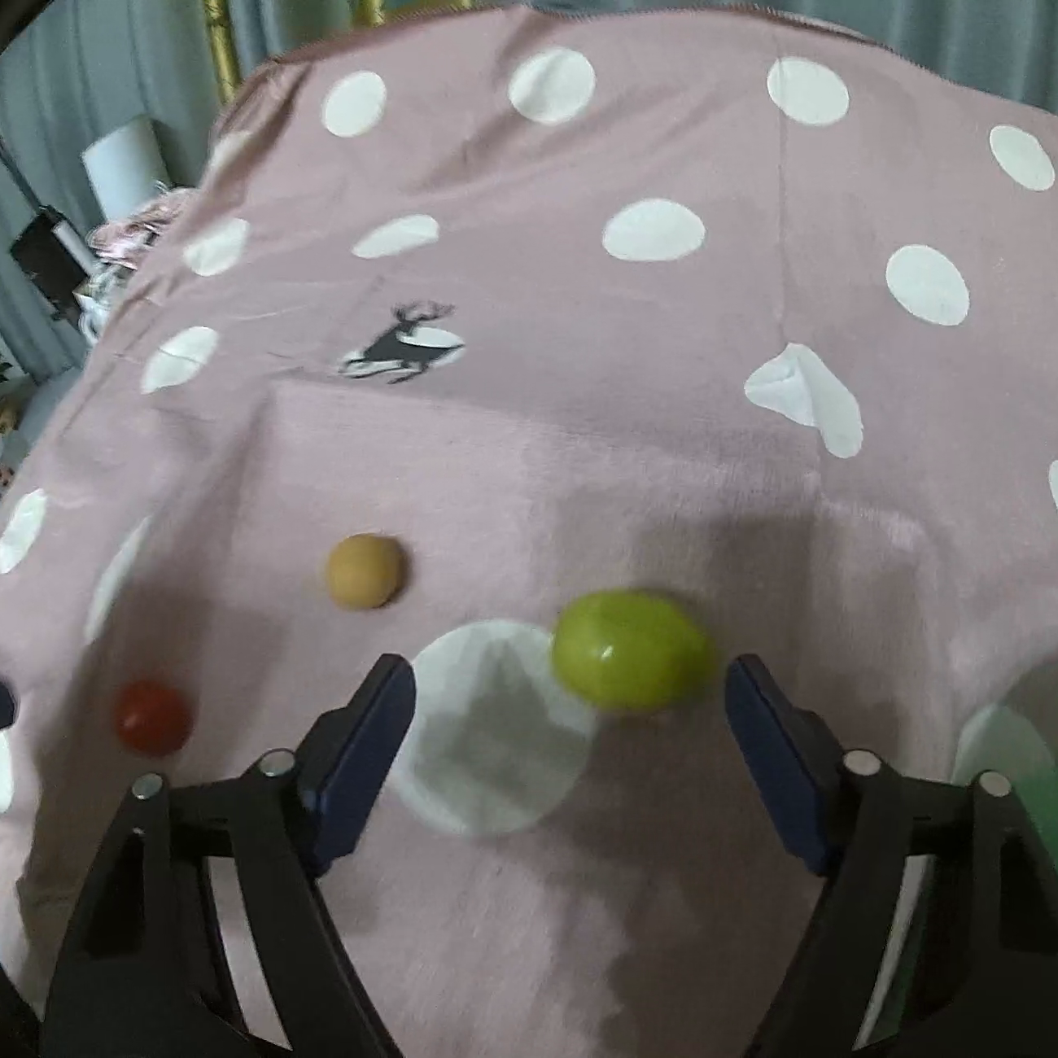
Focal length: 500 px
Edge to edge, how wide is the green fruit at (x=629, y=660)?
1.8 in
Can you tell how far the green fruit at (x=629, y=660) is from the camera?
5.0 in
